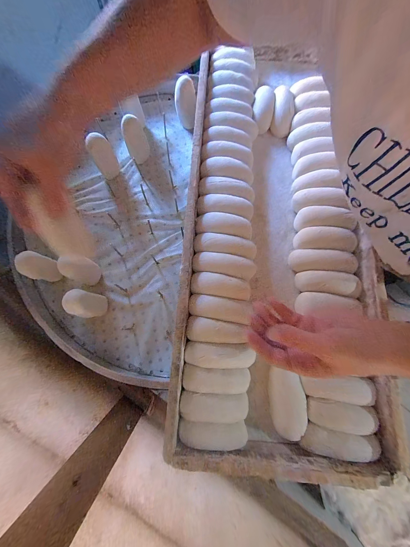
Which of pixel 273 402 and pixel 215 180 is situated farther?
pixel 215 180

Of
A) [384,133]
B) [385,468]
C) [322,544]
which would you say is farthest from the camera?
[322,544]

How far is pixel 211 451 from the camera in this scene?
27.1cm

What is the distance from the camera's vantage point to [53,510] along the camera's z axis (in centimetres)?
20.4

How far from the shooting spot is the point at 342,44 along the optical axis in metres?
0.166

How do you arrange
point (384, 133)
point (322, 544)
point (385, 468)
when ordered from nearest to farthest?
point (384, 133), point (385, 468), point (322, 544)

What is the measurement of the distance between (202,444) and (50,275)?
0.384 m

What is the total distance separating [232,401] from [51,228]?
0.471 meters

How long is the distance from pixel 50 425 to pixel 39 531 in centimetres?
15.4

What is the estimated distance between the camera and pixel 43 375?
393mm

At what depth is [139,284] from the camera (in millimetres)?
443

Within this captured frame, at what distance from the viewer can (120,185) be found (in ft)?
1.613

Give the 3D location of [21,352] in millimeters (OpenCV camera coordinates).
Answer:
(-367, 155, 412)

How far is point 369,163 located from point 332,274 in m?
0.162

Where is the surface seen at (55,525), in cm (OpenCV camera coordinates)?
(-14.3, 23.9, 19.6)

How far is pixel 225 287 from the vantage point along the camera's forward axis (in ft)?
1.060

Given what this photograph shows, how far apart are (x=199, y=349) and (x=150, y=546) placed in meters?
0.233

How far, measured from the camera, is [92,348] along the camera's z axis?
0.412m

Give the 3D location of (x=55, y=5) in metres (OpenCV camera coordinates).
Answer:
(-0.448, -0.801, 0.622)

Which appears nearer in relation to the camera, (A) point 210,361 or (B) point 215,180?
(A) point 210,361

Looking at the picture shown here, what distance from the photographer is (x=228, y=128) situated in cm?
39.8

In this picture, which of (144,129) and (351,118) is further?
(144,129)

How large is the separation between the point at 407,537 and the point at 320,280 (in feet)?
3.402
